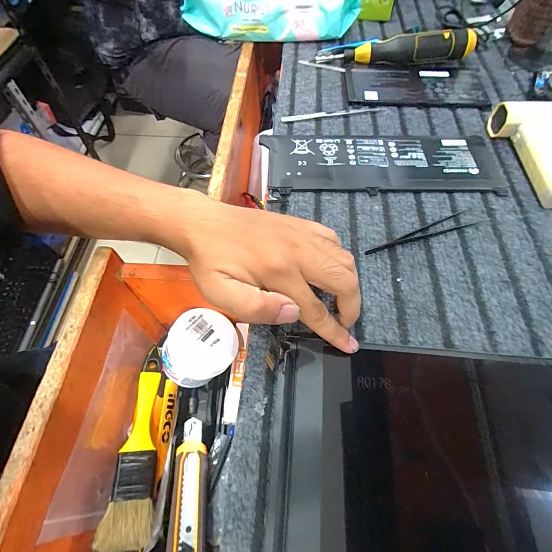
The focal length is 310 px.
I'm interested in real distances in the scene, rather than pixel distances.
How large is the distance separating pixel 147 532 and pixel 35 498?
10.5 cm

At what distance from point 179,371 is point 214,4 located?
549mm

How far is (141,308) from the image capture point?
1.246ft

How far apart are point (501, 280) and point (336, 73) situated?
36.9 centimetres

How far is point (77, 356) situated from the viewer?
0.27 metres

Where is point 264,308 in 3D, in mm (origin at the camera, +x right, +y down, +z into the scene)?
(-7, 20, 191)

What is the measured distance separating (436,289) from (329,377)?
894 mm

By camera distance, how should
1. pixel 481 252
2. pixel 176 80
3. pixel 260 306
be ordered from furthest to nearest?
pixel 176 80 → pixel 481 252 → pixel 260 306

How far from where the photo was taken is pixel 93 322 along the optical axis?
28.4 centimetres

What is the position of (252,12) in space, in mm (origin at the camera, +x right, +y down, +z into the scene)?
(-36, -403, 476)

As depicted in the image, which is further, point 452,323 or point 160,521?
point 160,521

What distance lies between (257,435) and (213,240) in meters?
0.14

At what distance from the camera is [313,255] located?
0.22 m

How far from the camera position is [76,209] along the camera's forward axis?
10.59 inches

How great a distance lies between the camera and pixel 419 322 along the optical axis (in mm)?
265

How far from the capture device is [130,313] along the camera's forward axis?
13.85 inches

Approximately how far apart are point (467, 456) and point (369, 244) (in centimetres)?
81.2

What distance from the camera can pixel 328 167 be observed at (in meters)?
0.35

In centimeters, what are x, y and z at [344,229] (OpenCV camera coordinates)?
(6.9, -4.7, 31.5)

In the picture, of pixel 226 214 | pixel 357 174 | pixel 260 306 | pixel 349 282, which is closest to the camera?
pixel 260 306

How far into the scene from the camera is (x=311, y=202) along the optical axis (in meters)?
0.34

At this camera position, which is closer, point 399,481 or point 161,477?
point 161,477
